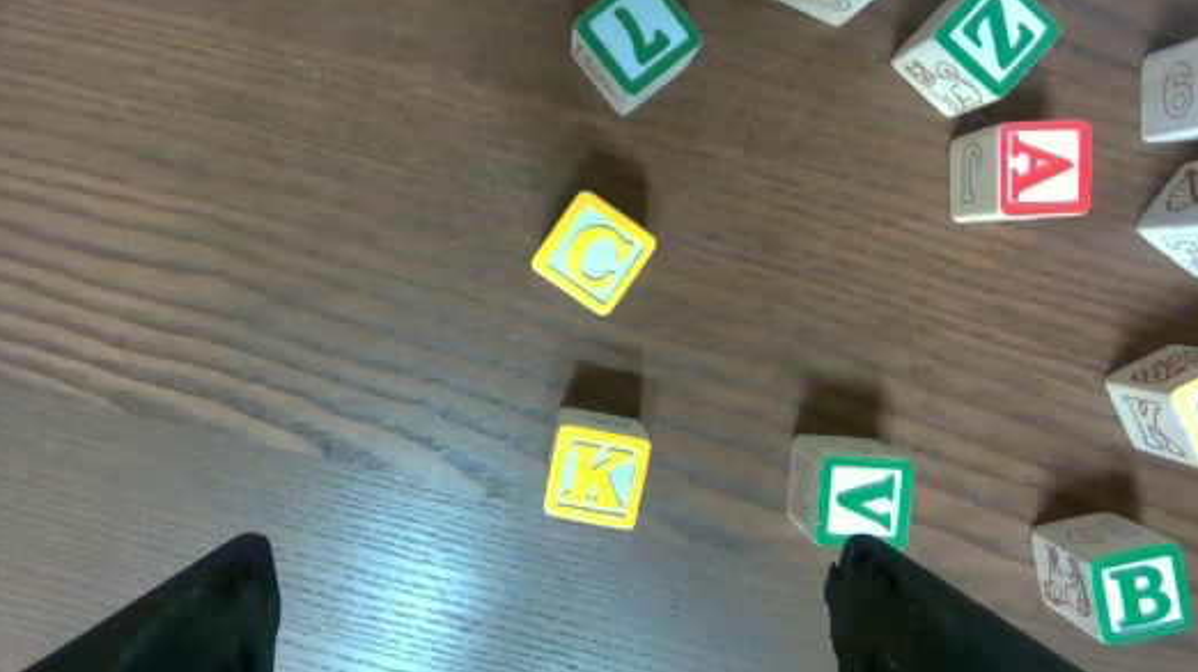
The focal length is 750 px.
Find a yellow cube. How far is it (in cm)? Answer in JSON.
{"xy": [595, 253], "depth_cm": 23.4}
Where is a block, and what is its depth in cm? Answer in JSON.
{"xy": [988, 35], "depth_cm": 22.9}
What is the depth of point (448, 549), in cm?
27.1
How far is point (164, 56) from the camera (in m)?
0.261
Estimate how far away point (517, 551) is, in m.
0.271
